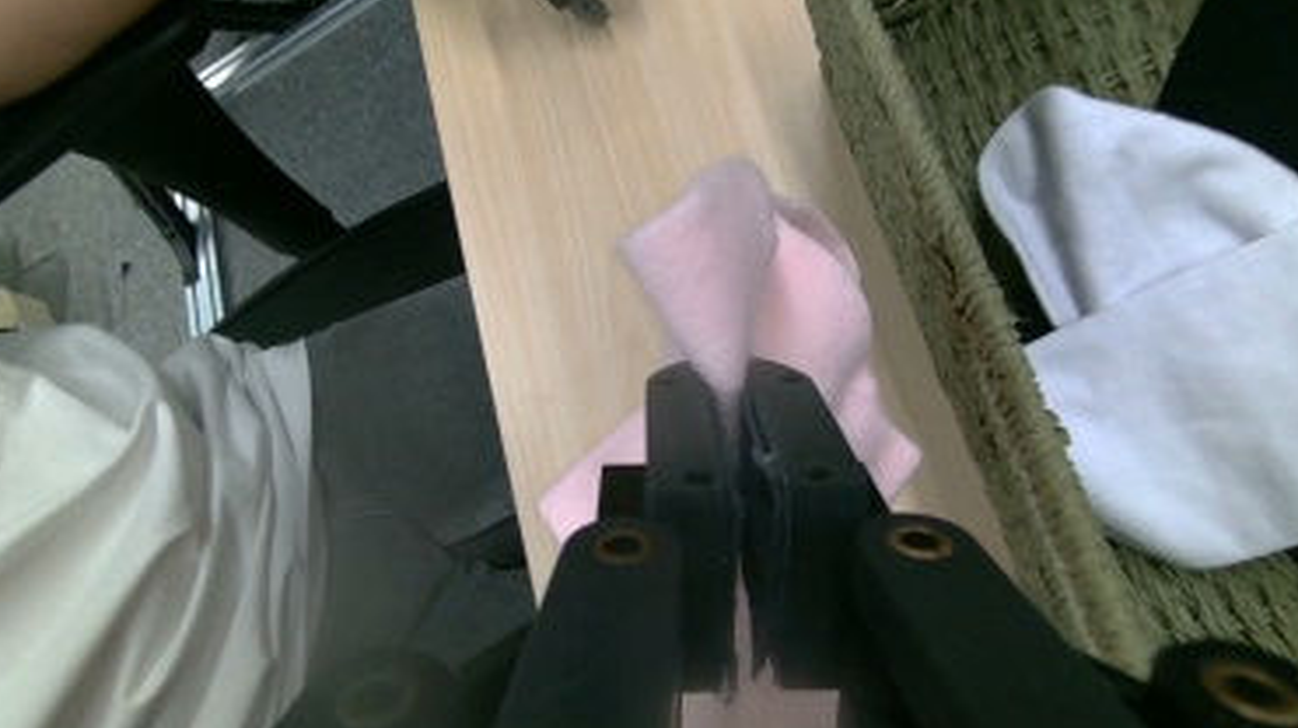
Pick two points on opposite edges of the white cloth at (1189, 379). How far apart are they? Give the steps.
Real span ≈ 13.0 cm
Opposite edges: (1189, 127), (1189, 565)
Span in pixels = 565 - 127 = 438 px
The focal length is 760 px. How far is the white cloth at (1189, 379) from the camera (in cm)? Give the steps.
Distance = focal length * real span / span in pixels = 760 * 13.0 / 438 = 22.6 cm
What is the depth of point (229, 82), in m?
1.467
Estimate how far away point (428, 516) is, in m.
0.457
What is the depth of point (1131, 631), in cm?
13.9
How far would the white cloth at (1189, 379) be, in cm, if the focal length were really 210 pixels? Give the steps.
Distance = focal length * real span / span in pixels = 210 * 13.0 / 438 = 6.2 cm
